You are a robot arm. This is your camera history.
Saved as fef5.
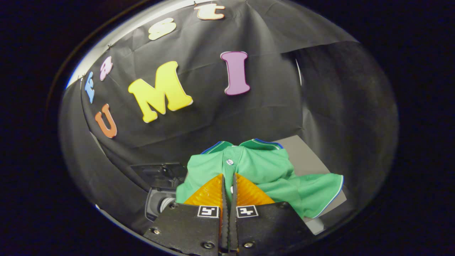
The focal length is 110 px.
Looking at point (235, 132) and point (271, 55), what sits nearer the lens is point (271, 55).
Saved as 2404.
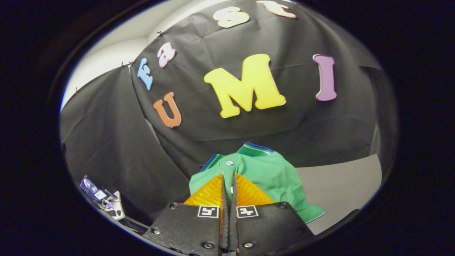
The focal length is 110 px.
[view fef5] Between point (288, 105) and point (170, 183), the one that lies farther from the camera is point (288, 105).
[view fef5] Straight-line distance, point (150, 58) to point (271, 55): 70 centimeters.
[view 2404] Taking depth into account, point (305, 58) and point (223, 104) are 54 centimeters apart.
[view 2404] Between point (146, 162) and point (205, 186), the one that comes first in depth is point (205, 186).
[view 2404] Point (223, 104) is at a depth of 63 centimeters.
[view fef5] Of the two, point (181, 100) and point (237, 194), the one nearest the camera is point (237, 194).
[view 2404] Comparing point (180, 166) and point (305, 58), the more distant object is point (180, 166).
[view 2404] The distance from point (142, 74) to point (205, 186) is 130 centimeters.
